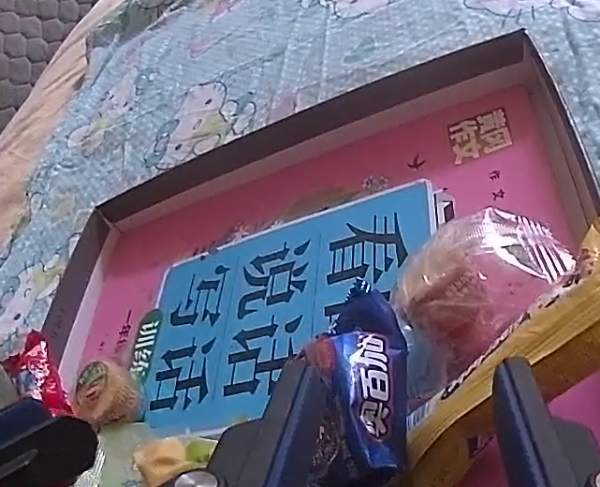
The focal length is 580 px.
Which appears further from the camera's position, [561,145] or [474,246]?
[561,145]

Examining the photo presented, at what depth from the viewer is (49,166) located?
1.860 feet

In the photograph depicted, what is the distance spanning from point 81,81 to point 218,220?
1.583 feet

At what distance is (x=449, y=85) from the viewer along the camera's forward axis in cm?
28.8

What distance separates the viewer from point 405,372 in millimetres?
175

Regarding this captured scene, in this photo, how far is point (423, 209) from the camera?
261mm

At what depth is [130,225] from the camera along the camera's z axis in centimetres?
39.3

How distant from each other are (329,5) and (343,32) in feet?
0.191

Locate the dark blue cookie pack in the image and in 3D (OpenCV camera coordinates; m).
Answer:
[367, 415], at (0.018, 0.050, 0.160)

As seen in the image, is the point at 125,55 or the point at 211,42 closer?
the point at 211,42

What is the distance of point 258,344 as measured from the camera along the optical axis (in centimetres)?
26.2

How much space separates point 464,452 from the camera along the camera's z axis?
161 millimetres

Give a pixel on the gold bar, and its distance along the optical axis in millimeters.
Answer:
(549, 349), 138 millimeters

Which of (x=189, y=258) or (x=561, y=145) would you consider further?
(x=189, y=258)

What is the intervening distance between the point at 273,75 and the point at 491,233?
0.957 ft

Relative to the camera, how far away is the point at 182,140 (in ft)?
1.459

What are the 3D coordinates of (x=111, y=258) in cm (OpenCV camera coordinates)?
(-13.1, 1.0, 38.6)

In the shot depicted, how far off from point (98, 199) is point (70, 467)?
33.6 centimetres

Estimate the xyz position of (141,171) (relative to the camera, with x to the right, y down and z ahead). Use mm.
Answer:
(-129, -56, 452)
